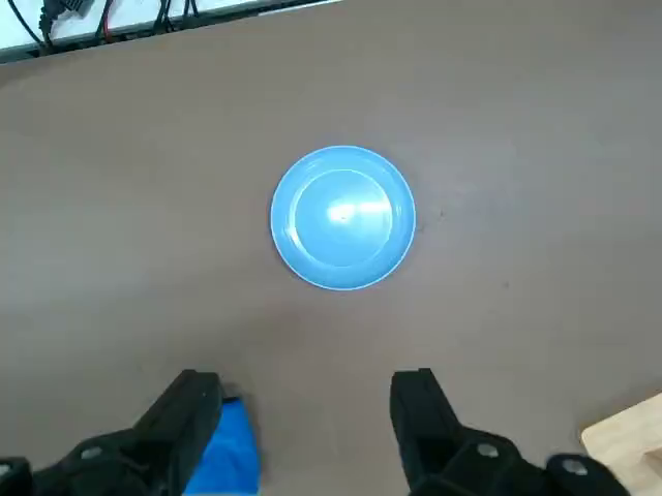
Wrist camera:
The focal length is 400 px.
Find out if the spot at pixel [53, 155] is farther than 1000 millimetres from the camera
Yes or no?
No
Can you tell how far the spot at pixel [307, 112] is from the camera? (in millimetres)
Roughly 562 millimetres.
How far is the spot at pixel [637, 106] from me, looking through this camera? (in millimetres)
Around 551 millimetres.
